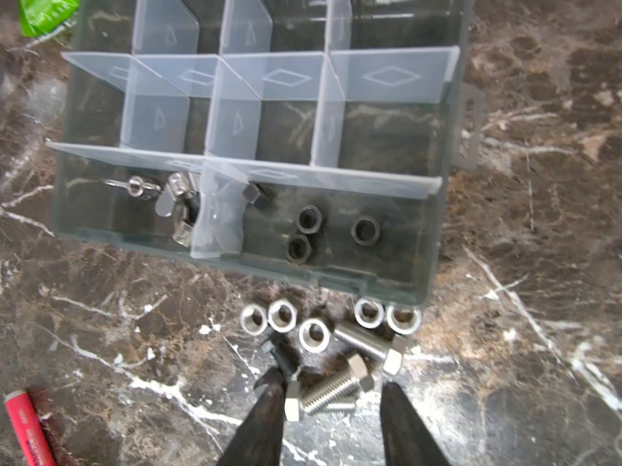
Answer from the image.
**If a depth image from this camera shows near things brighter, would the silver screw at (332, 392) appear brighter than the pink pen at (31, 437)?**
Yes

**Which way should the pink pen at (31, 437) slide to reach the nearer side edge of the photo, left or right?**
Left

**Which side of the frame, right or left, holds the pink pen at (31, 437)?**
Left

